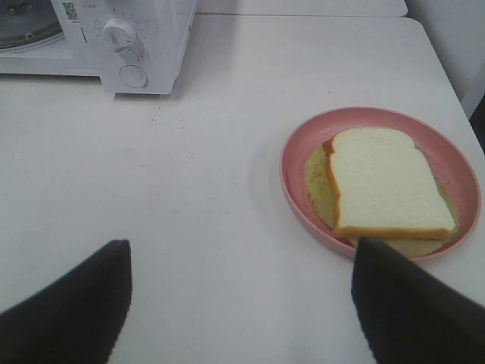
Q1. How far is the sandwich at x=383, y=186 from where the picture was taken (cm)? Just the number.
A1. 37.2

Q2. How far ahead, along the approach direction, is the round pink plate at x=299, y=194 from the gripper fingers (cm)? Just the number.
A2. 27.6

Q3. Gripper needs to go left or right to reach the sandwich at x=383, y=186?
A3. right

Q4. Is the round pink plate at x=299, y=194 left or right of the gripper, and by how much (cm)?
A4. 6.9 right

